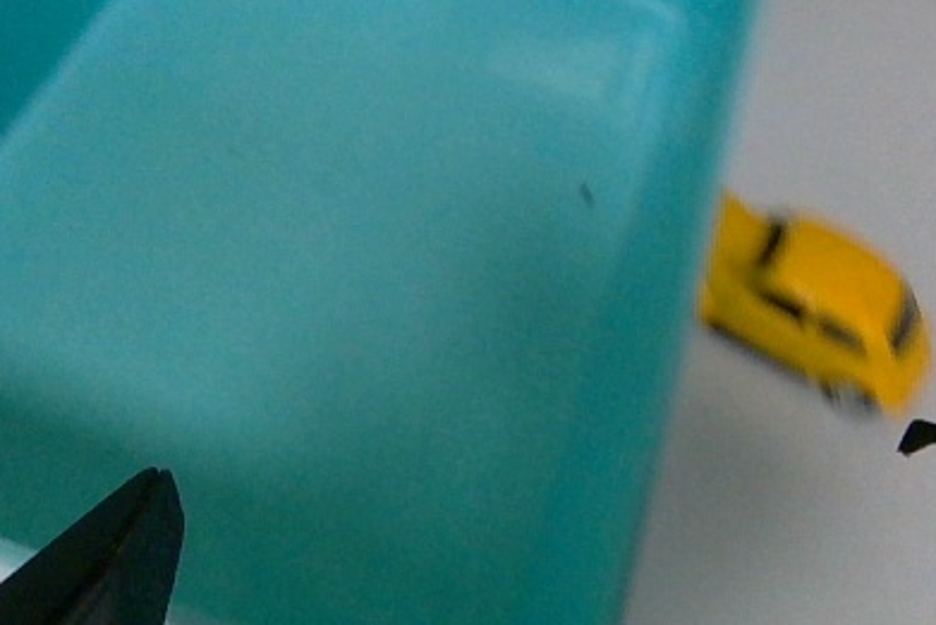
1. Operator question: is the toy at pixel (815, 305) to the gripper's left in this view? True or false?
False.
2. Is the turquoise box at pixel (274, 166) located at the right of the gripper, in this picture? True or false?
False.
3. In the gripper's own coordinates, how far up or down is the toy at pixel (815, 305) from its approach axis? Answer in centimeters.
The gripper's vertical error to the toy at pixel (815, 305), expressed in its own frame, is 9.5 centimeters down.
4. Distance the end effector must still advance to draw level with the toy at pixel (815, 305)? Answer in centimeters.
18.7 centimeters or so.
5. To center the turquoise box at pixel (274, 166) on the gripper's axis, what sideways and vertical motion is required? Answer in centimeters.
It's 7.9 centimeters left and 7.5 centimeters down in the gripper's frame.
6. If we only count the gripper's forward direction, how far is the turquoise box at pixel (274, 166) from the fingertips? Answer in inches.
10.0 inches more.
